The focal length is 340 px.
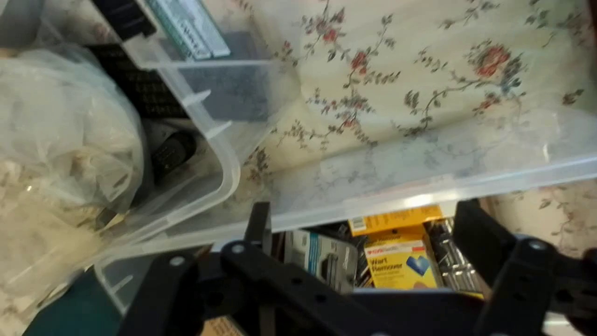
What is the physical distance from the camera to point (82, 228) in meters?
0.611

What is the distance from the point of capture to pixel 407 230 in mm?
385

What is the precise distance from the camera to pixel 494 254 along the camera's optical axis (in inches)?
5.04

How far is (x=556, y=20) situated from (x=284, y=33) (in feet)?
1.031

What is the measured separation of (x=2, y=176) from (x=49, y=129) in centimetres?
17.0

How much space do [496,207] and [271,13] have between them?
1.314ft

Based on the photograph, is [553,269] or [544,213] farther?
[544,213]

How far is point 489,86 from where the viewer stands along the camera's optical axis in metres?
0.411

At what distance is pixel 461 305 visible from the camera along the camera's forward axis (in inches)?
3.56

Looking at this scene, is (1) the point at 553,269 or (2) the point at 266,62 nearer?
(1) the point at 553,269

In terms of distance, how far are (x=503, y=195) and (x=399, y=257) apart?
17.5cm

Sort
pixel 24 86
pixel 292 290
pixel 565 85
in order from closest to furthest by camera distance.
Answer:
pixel 292 290, pixel 565 85, pixel 24 86

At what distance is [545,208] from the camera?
0.433 m

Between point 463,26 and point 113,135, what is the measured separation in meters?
0.524

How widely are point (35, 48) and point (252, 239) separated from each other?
653 mm

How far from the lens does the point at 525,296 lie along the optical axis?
85 millimetres

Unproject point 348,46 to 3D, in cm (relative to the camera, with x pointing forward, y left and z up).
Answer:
(44.7, -6.3, 16.2)

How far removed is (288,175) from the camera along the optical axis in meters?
0.533

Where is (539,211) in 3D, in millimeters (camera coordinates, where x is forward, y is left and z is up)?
(437, -305, -52)

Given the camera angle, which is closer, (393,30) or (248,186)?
(393,30)

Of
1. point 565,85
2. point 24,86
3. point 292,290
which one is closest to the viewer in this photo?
point 292,290

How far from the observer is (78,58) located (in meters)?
0.567

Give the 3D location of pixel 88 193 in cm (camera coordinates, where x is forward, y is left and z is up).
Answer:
(58.3, 36.0, -4.0)
